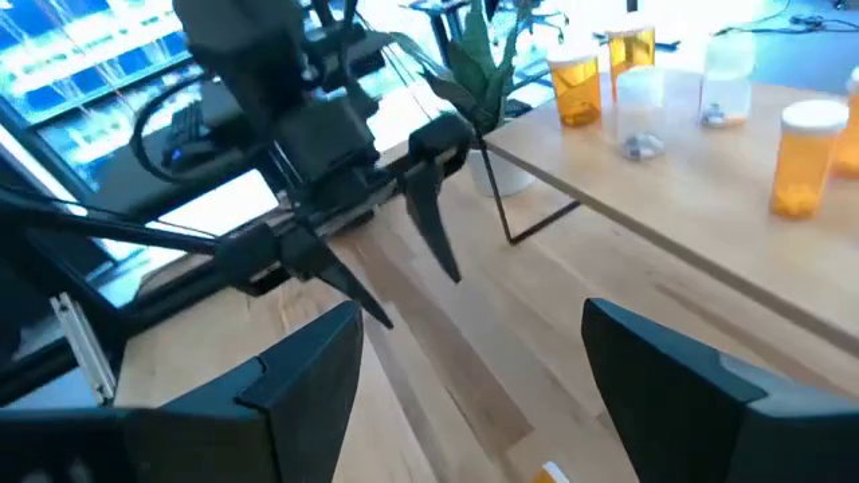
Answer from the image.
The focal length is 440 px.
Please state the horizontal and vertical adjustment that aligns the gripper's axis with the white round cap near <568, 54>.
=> The in-plane displacement from the gripper axis to the white round cap near <568, 54> amounts to 10.2 cm to the right and 7.6 cm up.
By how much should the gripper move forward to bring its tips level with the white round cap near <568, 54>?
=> Roughly 31.3 cm ahead of the tips.
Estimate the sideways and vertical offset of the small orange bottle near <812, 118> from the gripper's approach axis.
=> The gripper should go 17.9 cm to the right and 3.7 cm up.
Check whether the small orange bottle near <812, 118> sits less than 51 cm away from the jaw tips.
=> yes
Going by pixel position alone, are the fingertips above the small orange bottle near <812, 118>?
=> No.
